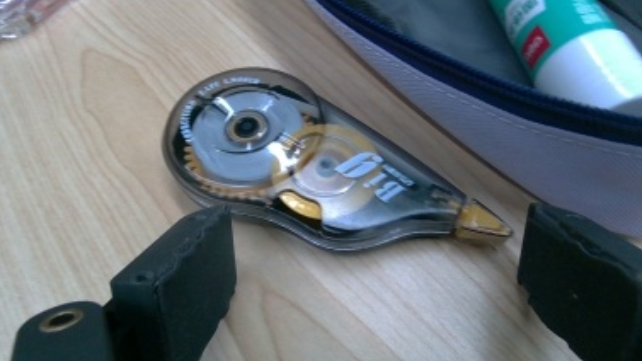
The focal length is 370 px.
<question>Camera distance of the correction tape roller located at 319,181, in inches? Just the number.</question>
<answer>4.0</answer>
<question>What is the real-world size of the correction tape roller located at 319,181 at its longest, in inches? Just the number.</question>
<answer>4.1</answer>
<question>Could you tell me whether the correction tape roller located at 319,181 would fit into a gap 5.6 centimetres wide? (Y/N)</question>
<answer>Y</answer>
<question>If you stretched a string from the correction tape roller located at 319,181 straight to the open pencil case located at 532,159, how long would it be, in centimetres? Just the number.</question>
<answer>5.7</answer>
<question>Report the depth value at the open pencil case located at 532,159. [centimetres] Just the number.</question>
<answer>9.6</answer>
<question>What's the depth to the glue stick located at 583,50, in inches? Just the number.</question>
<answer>3.9</answer>
